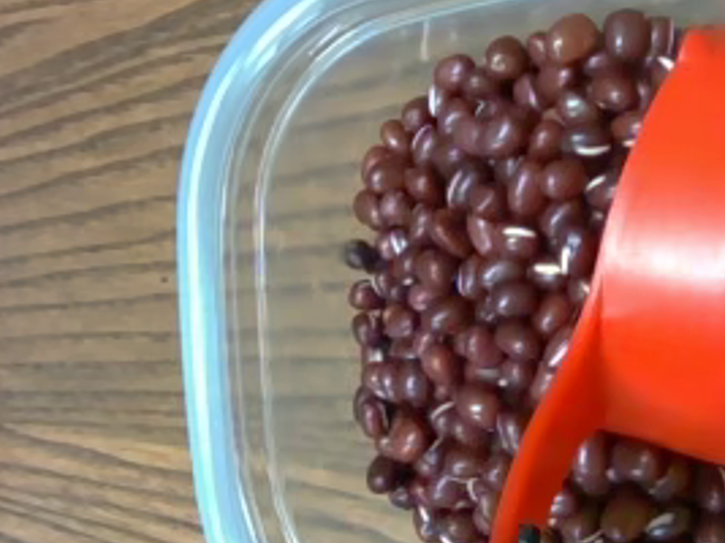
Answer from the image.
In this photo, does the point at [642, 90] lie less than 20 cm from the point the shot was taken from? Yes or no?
yes

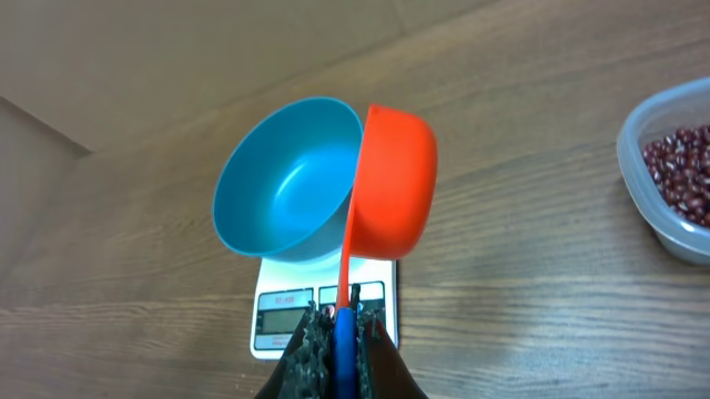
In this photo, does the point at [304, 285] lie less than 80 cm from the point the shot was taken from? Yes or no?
yes

